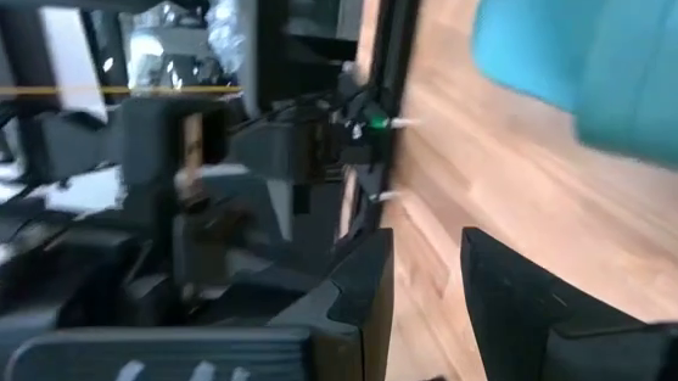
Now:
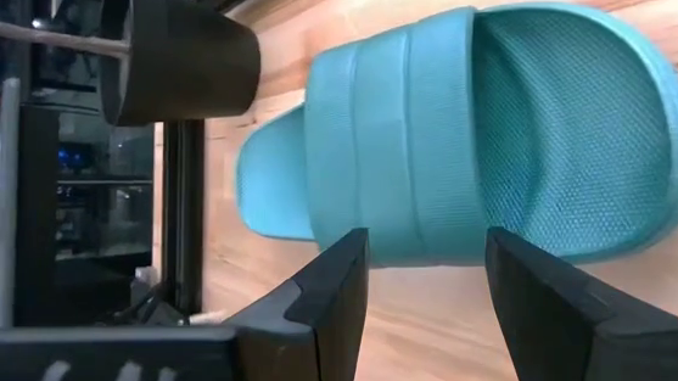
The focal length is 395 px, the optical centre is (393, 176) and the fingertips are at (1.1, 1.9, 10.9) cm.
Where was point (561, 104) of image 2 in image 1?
out of view
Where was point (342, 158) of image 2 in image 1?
[635, 50]
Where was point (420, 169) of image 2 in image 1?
out of view
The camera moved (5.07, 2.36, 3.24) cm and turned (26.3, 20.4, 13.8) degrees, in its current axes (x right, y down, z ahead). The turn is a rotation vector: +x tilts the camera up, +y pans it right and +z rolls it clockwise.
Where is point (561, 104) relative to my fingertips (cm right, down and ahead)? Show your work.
Match in image 1: out of view, so can't triangulate
Depth by eye ≈ 13.6 cm
Right of the camera = (x − centre x) × depth / focal length = (561 − 393) × 13.6 / 395 = 5.8 cm
Down from the camera = (y − centre y) × depth / focal length = (104 − 176) × 13.6 / 395 = -2.5 cm
From the fingertips = (right, down, depth) − fingertips = (5.8, -2.5, 13.6) − (1.1, 1.9, 10.9) = (4.7, -4.4, 2.7) cm
Would closing now pinch that exact spot? no
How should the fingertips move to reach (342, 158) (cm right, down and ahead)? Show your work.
Match in image 1: (635, 50)
Lens distortion: small
Without the rotation = (635, 50) rotated by (-26.3, -20.4, -13.8) degrees = (453, 210)
Shift in x = 453 − 342 = 111 px
Pixels from centre = 453 − 393 = 60 px
Depth = (focal length × move right − pixels from centre × move ahead) / shift = (395 × 5.07 − 60 × 3.24) / 111 = (2002.65 − 194.4) / 111 = 1808.25 / 111 = 16.3 cm
Right of the camera = (x − centre x) × depth / focal length = (342 − 393) × 16.3 / 395 = -2.1 cm
Down from the camera = (y − centre y) × depth / focal length = (158 − 176) × 16.3 / 395 = -0.7 cm
From the fingertips = (right, down, depth) − fingertips = (-2.1, -0.7, 16.3) − (1.1, 1.9, 10.9) = (-3.2, -2.6, 5.4) cm
Would closing now pinch that exact spot? no
